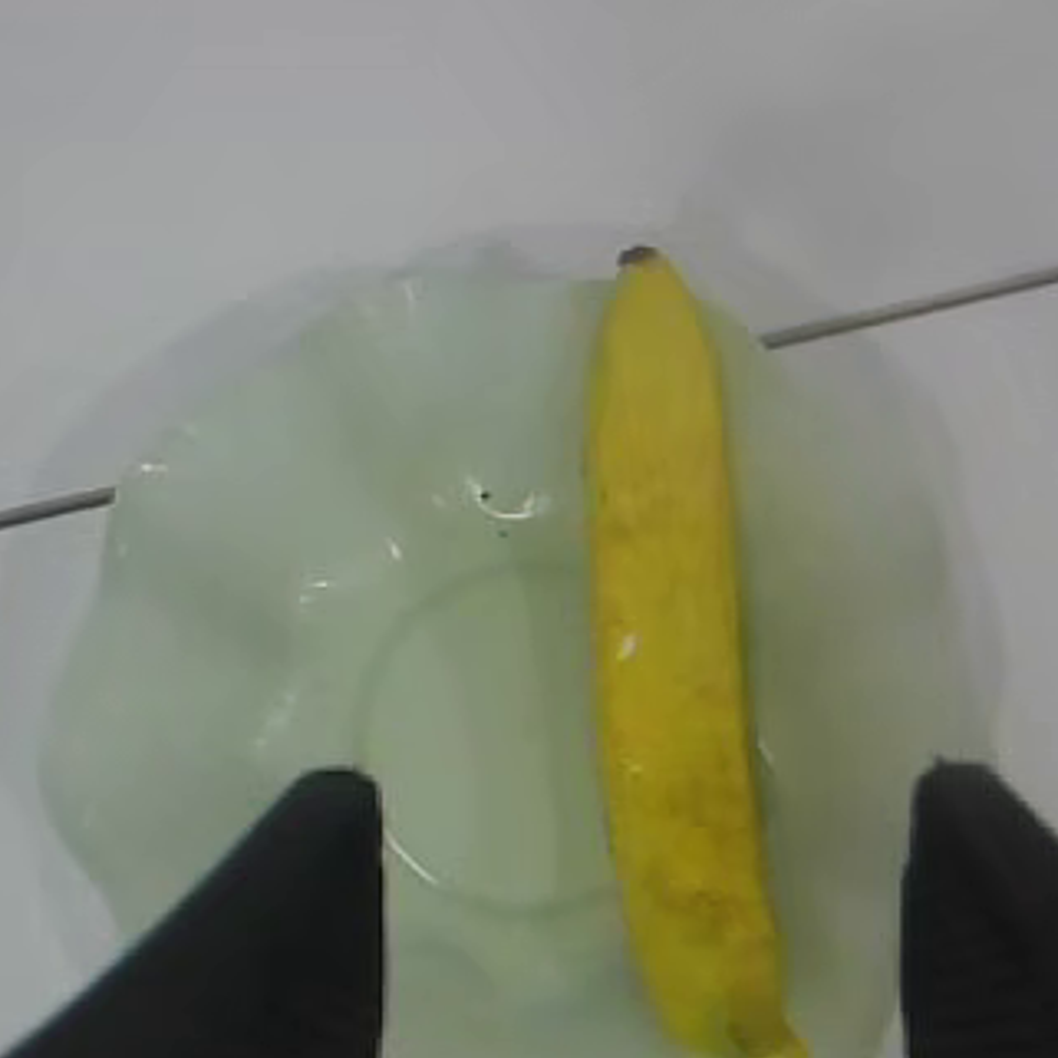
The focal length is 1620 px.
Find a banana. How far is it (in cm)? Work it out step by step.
Pixel: (680, 677)
Edges: (595, 688), (742, 669)
Size in pixels = √((742 − 595)² + (688 − 669)²) = 148 px
True size ≈ 3.7 cm
Depth = focal length × true size / size in pixels = 1620 × 3.7 / 148 = 40.5 cm
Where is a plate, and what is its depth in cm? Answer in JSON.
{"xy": [225, 713], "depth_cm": 40.4}
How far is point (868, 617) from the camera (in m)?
0.424
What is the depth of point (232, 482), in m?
0.406
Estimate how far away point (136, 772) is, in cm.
38.2
